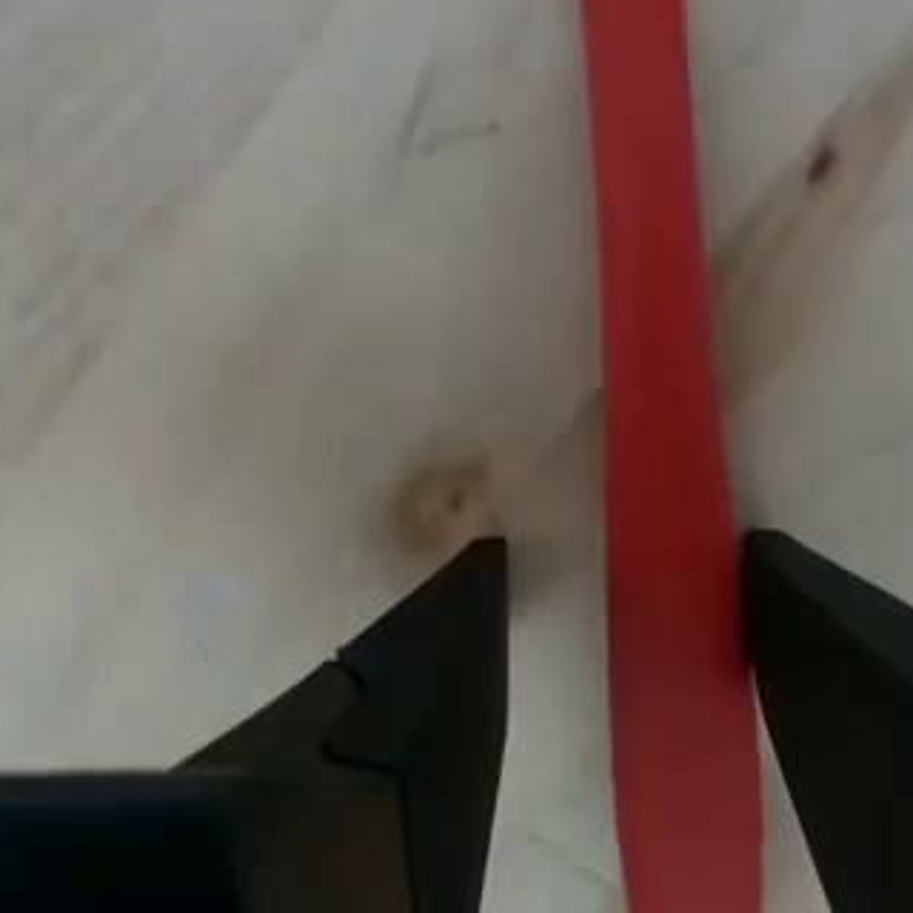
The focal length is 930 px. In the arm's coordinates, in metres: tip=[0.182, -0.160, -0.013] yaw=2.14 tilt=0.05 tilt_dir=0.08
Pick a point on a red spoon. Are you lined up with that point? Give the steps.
Red spoon: pixel (683, 709)
Spot straight below the gripper: (621, 569)
Gap right in the image ~ 0.007 m
Gap up in the image ~ -0.014 m
Image right, in the arm's axes = (cos(yaw), sin(yaw)) = (cos(2.14), sin(2.14)) = (-0.539, 0.842)
Image up, in the arm's axes = (-sin(yaw), cos(yaw)) = (-0.842, -0.539)
Move = gap right * image right + gap up * image up = 0.007 * (-0.539, 0.842) + (-0.014) * (-0.842, -0.539) = (0.008, 0.013) m
Goal = tip + move = (0.182, -0.160) + (0.008, 0.013) = (0.190, -0.147) m
Length of the move = sqrt(0.008**2 + 0.013**2) = 0.015 m
Lined up (within 0.02 m)? 0.015 < 0.02, so yes
